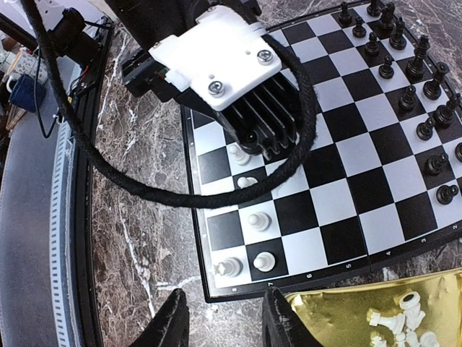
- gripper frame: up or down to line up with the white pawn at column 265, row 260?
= down
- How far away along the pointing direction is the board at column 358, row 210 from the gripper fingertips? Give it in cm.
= 8
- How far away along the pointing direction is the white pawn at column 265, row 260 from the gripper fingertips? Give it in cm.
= 8
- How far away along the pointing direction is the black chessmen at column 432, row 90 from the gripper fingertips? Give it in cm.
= 11
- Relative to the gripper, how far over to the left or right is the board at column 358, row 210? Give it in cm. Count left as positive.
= -10
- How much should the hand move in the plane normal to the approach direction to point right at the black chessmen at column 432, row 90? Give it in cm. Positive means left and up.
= -19, 9
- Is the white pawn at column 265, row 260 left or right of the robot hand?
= right
